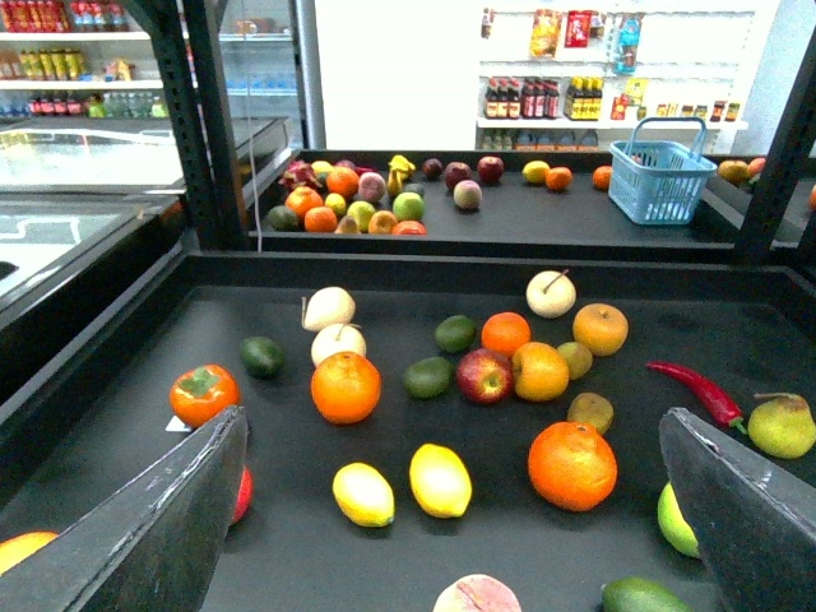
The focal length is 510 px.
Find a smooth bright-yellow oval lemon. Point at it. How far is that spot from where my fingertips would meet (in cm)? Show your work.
Where the fingertips would meet: at (447, 426), depth ≈ 10.0 cm
Smooth bright-yellow oval lemon: at (439, 478), depth ≈ 58.0 cm
Ahead = object depth - fingertip depth = 58.0 - 10.0 = 48.0 cm
Right of the fingertips ≈ 2.8 cm
Down from the fingertips ≈ 16.8 cm
Distance = √(ahead² + right² + down²) = √(48.0² + 2.8² + 16.8²) = 50.9 cm
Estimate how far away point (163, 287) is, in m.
0.981
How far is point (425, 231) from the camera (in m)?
1.279
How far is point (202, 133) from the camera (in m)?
0.977
